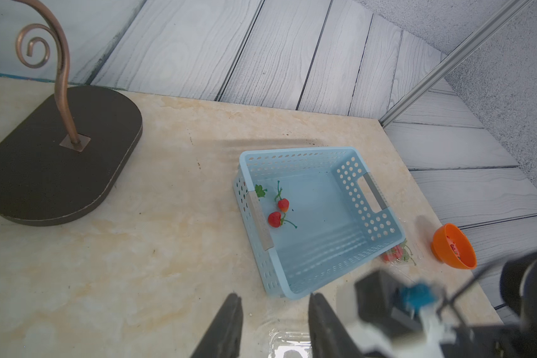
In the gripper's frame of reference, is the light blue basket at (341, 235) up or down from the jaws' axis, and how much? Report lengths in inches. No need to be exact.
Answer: 8 in down
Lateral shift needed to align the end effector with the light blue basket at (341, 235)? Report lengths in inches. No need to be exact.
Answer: 6 in right
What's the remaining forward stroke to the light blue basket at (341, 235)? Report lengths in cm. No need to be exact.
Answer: 27 cm
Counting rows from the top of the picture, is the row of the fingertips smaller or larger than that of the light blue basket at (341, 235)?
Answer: larger
